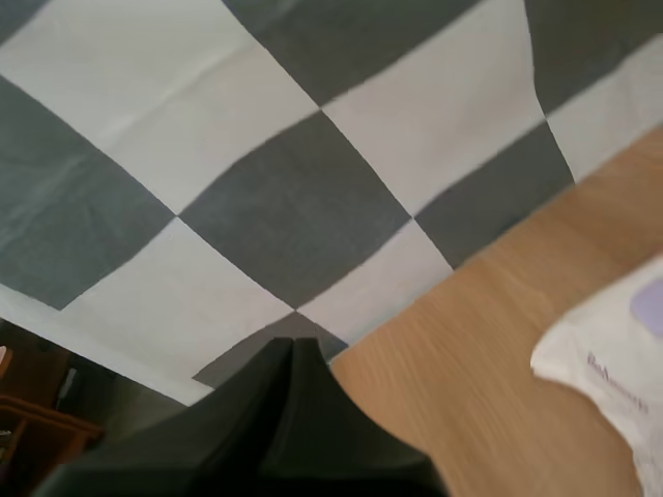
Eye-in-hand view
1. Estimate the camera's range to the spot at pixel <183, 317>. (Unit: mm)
Roughly 405 mm from the viewpoint.
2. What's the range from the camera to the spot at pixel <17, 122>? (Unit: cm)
The spot at pixel <17, 122> sits about 28.0 cm away.
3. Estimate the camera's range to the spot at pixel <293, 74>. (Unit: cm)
That's 28.3 cm.
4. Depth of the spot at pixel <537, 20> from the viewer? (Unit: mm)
290 mm, roughly.
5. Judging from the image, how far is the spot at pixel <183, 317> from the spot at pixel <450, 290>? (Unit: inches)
Straight line: 11.0 in.
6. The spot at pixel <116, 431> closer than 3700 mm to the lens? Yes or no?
yes
